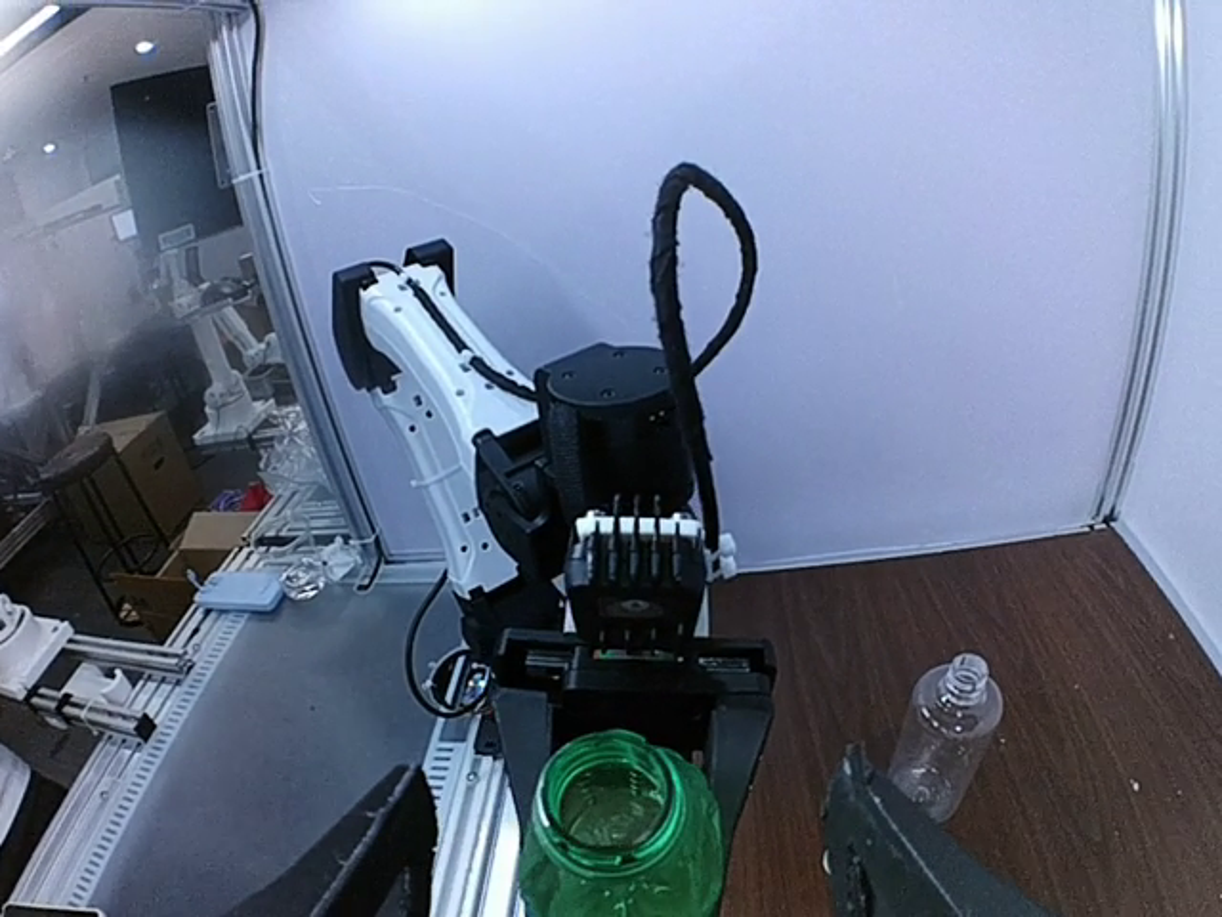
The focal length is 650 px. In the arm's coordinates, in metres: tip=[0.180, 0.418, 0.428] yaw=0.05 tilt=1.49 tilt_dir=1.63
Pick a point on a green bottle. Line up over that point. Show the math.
Green bottle: at (621, 841)
Where the gripper would land: (643, 858)
Offset right in the image ≈ -0.004 m
Offset up in the image ≈ 0.004 m
Image right, in the arm's axes = (cos(yaw), sin(yaw)) = (cos(0.05), sin(0.05)) = (0.999, 0.050)
Image up, in the arm's axes = (-sin(yaw), cos(yaw)) = (-0.050, 0.999)
Move = offset right × image right + offset up × image up = -0.004 × (0.999, 0.050) + 0.004 × (-0.050, 0.999) = (-0.004, 0.004) m
New position = tip + move = (0.180, 0.418) + (-0.004, 0.004) = (0.176, 0.422) m
Distance to move = √((-0.004)² + 0.004²) = 0.006 m
Lined up before the move (within 0.02 m)? 0.006 < 0.02, so yes
